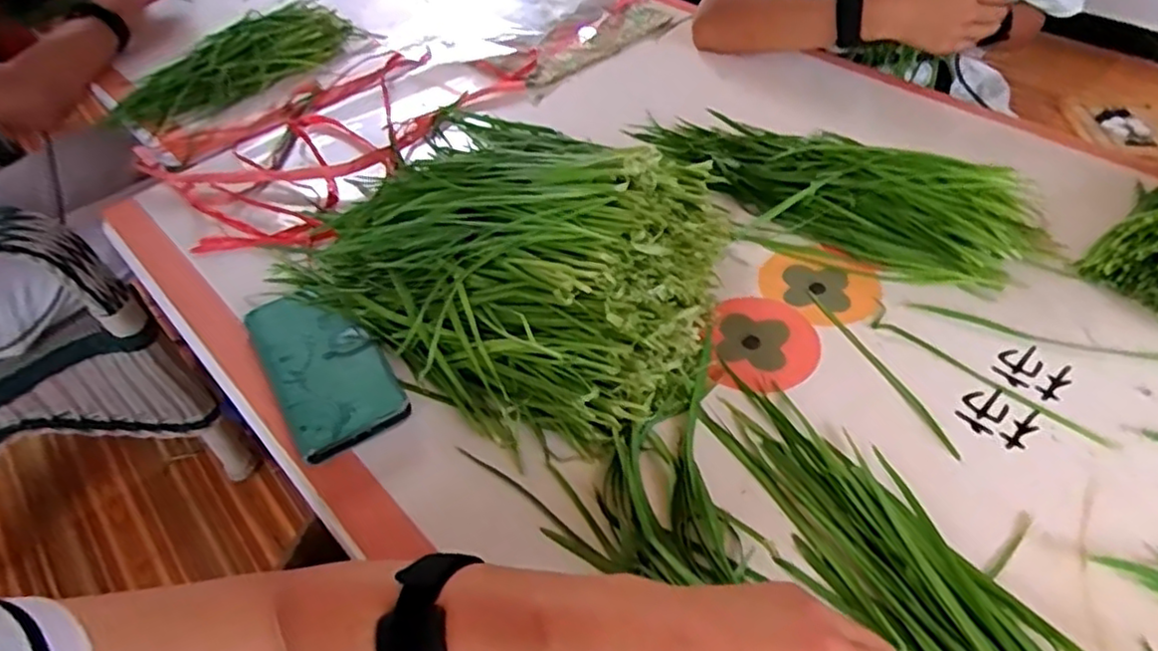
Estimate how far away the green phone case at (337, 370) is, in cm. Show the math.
Endpoints: (279, 298), (353, 446)
True size ≈ 12.5 cm
Size in pixels = √((353 − 279)² + (446 − 298)²) = 165 px
Focal length ≈ 680 px
Distance = focal length × true size / size in pixels = 680 × 12.5 / 165 = 51.5 cm
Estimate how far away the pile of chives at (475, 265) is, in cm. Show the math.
Endpoints: (273, 277), (715, 277)
True size ≈ 35.0 cm
Size in pixels = 715 − 273 = 442 px
Distance = focal length × true size / size in pixels = 680 × 35.0 / 442 = 53.8 cm
